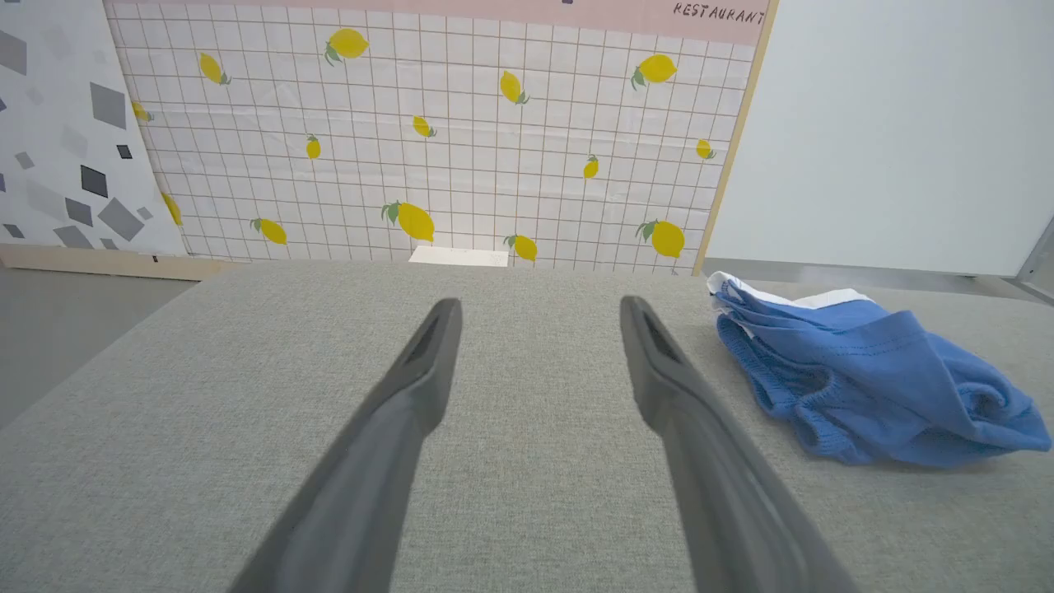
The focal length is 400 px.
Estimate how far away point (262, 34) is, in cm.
74.3
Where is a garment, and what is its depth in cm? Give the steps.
Position in the image: (883, 394)
Edges: (865, 463), (886, 311)
Size in pixels = sqrt((886 - 865)**2 + (463 - 311)**2) = 153 px
Actual size ~ 9.1 cm
Distance from the camera = focal length * actual size / size in pixels = 400 * 9.1 / 153 = 23.8 cm
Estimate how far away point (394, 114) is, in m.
0.82
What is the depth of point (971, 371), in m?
0.22
